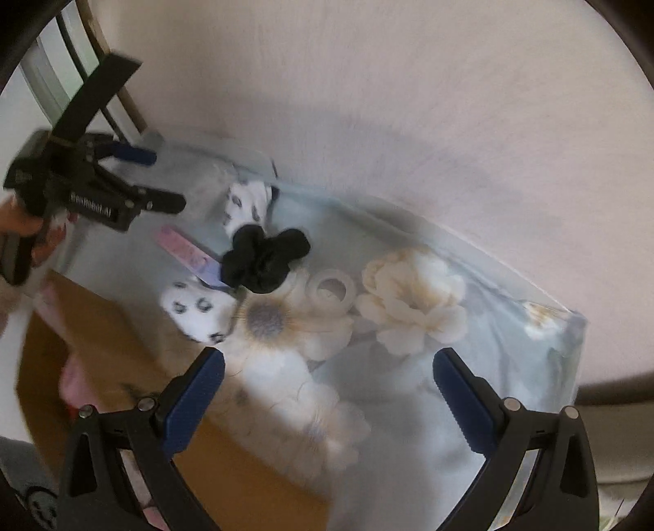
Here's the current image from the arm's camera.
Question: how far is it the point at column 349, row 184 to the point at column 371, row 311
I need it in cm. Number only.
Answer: 10.8

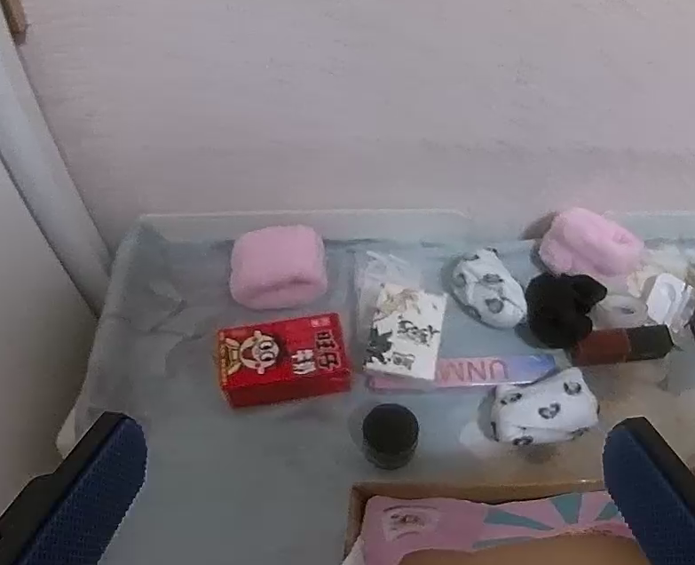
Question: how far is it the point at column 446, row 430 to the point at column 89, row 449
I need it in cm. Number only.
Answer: 30.8

